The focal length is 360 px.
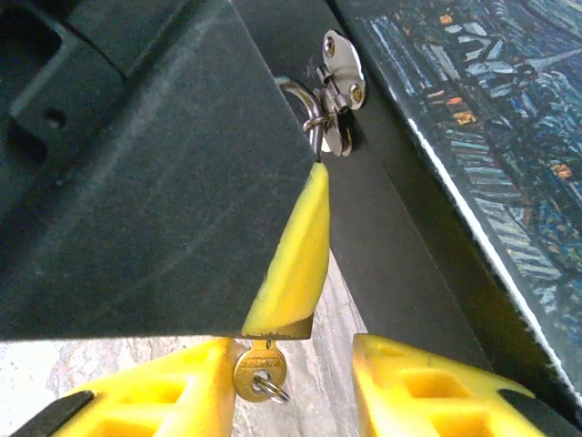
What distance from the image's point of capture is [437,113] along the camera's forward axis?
85mm

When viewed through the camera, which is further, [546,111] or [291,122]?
[546,111]

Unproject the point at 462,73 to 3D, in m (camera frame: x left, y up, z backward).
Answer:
(-0.043, 0.037, -0.089)

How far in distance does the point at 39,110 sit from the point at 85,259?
0.02 m

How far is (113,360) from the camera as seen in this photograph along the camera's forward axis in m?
0.13

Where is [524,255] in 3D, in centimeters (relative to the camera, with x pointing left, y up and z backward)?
(-4.7, -0.7, -7.1)

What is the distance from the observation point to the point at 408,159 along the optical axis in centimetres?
8.8

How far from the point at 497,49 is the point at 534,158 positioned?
3.2cm

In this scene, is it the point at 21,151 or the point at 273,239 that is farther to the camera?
the point at 273,239

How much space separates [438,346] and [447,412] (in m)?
0.05

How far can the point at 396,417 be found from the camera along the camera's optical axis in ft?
0.20

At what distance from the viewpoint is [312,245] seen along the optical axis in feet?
0.23

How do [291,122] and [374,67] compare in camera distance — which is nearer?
[291,122]

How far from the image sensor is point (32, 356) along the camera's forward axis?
4.89 inches

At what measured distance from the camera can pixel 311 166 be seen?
2.63 inches

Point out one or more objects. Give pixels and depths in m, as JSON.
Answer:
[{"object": "key", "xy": [259, 370], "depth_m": 0.088}]

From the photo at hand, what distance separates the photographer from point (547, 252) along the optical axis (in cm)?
7.1

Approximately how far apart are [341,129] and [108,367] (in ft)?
0.38
